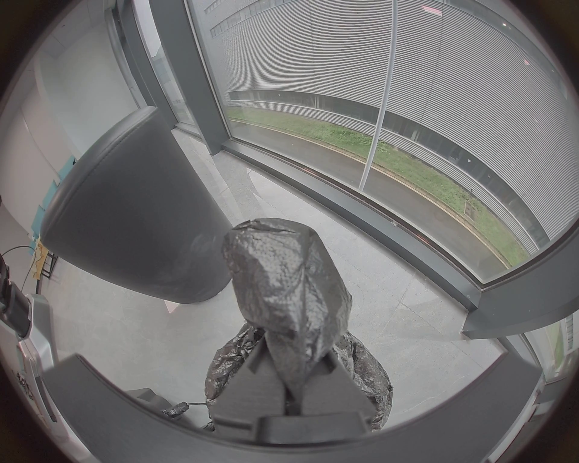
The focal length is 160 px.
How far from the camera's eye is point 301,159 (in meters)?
0.605

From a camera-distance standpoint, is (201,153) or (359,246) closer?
(359,246)

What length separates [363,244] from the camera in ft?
1.525

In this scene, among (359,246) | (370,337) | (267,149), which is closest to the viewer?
(370,337)

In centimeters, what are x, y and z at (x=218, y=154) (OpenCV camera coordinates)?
(-42.2, -47.2, 84.7)

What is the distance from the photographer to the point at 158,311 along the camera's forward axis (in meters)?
0.418

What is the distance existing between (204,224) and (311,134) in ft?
1.452

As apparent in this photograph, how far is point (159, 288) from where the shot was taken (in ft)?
0.820

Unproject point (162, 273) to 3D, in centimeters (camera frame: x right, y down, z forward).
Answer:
(-22.7, 7.4, 23.2)

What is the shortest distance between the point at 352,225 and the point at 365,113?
337 mm

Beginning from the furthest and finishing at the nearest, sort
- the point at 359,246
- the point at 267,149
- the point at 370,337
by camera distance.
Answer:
the point at 267,149 > the point at 359,246 > the point at 370,337

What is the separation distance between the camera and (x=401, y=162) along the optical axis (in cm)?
33.1

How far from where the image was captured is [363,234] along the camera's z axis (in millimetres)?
479

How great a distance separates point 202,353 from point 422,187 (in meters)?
0.766

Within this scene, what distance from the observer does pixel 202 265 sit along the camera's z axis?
1.016ft

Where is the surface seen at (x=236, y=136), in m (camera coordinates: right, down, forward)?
(-0.303, -0.558, 0.804)

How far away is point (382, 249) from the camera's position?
1.462ft

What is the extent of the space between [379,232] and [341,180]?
0.227m

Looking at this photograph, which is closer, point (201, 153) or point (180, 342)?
point (180, 342)

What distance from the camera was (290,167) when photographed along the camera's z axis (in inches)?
24.31

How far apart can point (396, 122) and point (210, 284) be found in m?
0.597

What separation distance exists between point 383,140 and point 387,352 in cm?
55.5
